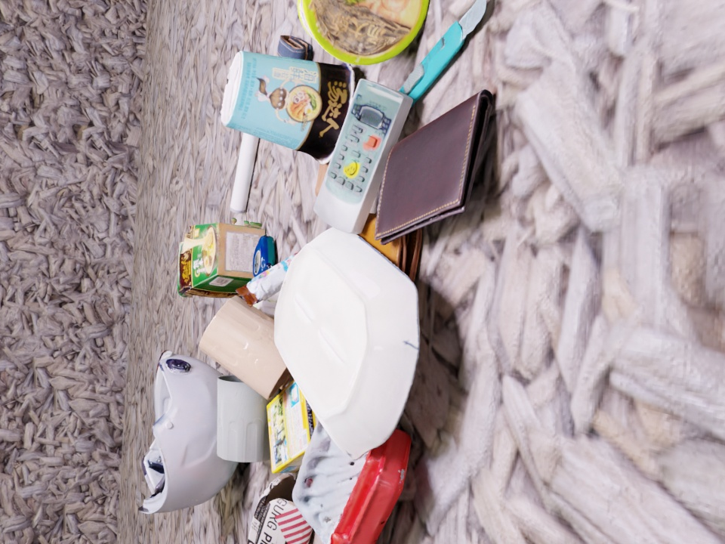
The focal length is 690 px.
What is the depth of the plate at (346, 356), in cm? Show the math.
Endpoints: (351, 233), (353, 458)
Real size: about 20.3 cm
Size in pixels = sqrt((353 - 351)^2 + (458 - 233)^2) = 225 px
Distance = focal length * real size / size in pixels = 690 * 20.3 / 225 = 62.3 cm
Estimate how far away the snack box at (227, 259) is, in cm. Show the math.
Endpoints: (179, 293), (264, 229)
Real size: about 16.0 cm
Size in pixels = sqrt((264 - 179)^2 + (293 - 229)^2) = 106 px
Distance = focal length * real size / size in pixels = 690 * 16.0 / 106 = 104.2 cm
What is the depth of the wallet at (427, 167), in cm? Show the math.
Endpoints: (488, 91), (376, 239)
Real size: about 14.6 cm
Size in pixels = sqrt((488 - 376)^2 + (239 - 91)^2) = 186 px
Distance = focal length * real size / size in pixels = 690 * 14.6 / 186 = 54.2 cm
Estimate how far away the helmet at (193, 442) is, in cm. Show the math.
Endpoints: (194, 357), (171, 511)
Real size: about 24.3 cm
Size in pixels = sqrt((194 - 171)^2 + (511 - 357)^2) = 156 px
Distance = focal length * real size / size in pixels = 690 * 24.3 / 156 = 107.5 cm
